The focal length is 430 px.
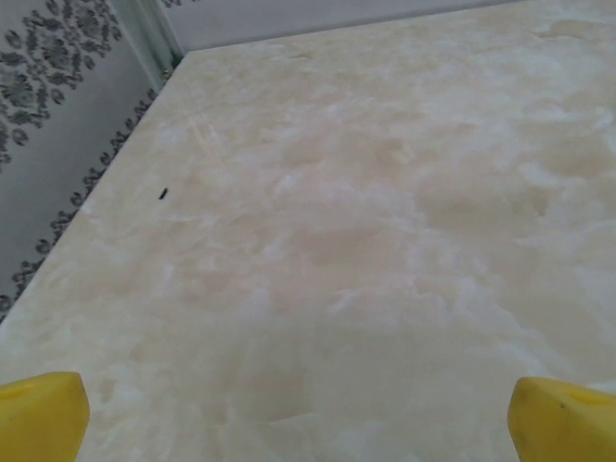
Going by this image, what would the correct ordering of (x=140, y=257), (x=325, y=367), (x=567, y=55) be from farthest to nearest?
1. (x=567, y=55)
2. (x=140, y=257)
3. (x=325, y=367)

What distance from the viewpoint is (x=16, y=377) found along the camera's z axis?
24.8 centimetres

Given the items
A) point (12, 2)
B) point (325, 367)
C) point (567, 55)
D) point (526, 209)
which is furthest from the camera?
point (12, 2)

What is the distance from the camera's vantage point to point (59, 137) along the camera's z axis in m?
0.397

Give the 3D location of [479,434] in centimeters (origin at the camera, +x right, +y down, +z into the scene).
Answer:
(6.9, 8.2, 17.2)

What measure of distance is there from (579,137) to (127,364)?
0.295 meters

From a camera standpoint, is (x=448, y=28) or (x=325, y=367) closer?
(x=325, y=367)

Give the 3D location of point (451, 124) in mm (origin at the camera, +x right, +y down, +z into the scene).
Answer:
(97, -72, 295)

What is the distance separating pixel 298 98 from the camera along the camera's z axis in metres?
0.364

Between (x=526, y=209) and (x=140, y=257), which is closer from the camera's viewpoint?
(x=526, y=209)

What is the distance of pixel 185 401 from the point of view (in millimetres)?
212

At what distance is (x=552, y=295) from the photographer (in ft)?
0.662

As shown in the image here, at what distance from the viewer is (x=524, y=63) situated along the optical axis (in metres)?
0.318

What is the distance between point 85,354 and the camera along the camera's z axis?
24.7cm

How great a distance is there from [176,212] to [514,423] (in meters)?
0.262

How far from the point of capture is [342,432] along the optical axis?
185 millimetres

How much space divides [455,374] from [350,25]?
1.261 ft

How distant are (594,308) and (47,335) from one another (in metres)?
0.305

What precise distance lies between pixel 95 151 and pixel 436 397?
0.404 m

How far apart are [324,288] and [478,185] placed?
11.0 cm

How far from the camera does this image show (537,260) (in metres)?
0.215

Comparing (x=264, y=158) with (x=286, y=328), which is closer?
(x=286, y=328)

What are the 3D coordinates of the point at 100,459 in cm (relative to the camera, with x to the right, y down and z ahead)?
(-10.2, 11.3, 20.3)
